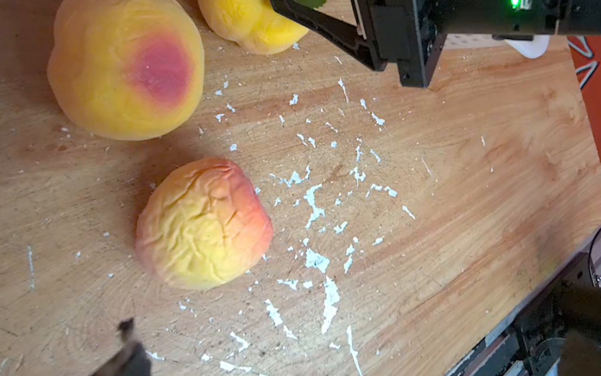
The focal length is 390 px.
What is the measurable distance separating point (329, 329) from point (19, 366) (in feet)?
0.63

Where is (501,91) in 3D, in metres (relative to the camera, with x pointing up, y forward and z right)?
(0.115, 0.460, 0.257)

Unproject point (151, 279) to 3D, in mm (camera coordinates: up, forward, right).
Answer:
(-51, 260, -89)

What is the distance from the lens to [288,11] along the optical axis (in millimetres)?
239

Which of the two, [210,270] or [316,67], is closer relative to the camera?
[210,270]

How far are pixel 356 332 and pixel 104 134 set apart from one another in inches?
9.21

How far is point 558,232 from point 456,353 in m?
0.24

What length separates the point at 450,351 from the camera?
1.251 ft

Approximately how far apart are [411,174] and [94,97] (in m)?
0.28

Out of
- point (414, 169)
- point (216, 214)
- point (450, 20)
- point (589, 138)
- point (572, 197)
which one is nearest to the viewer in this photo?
point (450, 20)

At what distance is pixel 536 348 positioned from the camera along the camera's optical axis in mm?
442

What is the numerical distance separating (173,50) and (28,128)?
0.322 feet

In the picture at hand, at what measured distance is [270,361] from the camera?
0.29 m

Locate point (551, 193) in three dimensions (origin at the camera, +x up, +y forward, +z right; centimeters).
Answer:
(-0.7, 49.8, 34.1)

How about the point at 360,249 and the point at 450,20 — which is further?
the point at 360,249

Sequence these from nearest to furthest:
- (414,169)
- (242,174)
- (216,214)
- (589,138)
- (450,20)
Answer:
1. (450,20)
2. (216,214)
3. (242,174)
4. (414,169)
5. (589,138)

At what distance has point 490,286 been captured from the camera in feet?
1.38

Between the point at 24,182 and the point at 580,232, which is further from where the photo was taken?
the point at 580,232

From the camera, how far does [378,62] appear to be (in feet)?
0.64

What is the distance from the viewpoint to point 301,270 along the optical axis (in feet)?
1.02

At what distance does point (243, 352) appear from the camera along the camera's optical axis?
286 millimetres

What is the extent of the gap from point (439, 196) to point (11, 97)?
347 mm

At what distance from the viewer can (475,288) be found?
0.41 m
